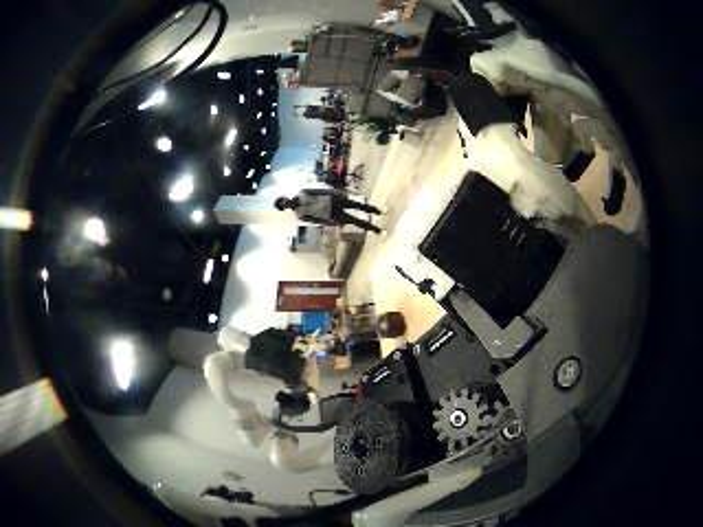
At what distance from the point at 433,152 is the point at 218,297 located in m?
4.837

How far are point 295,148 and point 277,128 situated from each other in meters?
1.101

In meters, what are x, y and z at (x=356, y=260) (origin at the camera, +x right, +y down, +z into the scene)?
(0.269, 0.015, 3.929)

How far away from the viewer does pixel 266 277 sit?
13.561 ft

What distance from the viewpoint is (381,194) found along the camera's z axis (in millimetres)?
2669

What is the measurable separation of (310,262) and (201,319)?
3.159 meters

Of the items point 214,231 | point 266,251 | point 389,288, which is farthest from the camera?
point 266,251

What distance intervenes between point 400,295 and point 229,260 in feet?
15.432

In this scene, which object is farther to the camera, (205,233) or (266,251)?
(266,251)

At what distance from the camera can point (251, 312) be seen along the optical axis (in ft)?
11.848

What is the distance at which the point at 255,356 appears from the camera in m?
0.323

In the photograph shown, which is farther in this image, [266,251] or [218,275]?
[266,251]

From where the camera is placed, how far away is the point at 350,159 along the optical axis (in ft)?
15.906

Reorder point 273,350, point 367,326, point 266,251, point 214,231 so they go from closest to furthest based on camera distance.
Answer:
point 273,350 → point 367,326 → point 214,231 → point 266,251

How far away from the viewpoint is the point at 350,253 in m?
3.818

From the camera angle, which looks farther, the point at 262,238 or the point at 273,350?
the point at 262,238

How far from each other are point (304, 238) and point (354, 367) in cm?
364.3

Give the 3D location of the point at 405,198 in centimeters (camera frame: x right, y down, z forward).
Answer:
(75.9, -77.6, 196.9)

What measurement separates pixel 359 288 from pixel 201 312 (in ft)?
11.472

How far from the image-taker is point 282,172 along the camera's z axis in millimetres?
4908

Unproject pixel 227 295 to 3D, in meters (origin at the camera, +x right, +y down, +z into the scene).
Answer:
(-2.982, 0.903, 3.576)

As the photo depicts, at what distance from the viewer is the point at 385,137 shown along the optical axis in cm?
151.5

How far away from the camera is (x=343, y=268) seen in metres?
4.333
